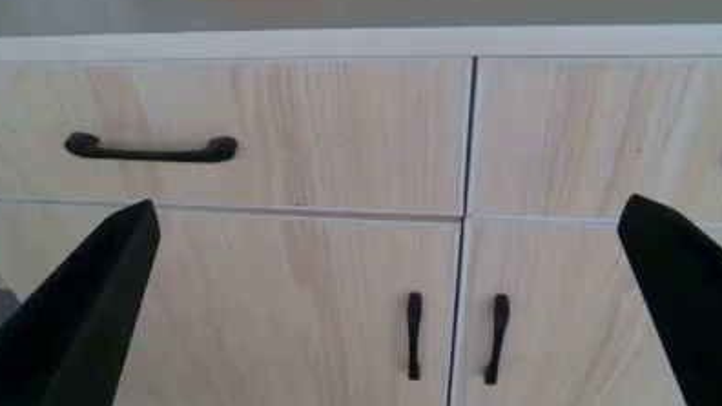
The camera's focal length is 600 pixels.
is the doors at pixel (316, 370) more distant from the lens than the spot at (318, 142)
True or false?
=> True
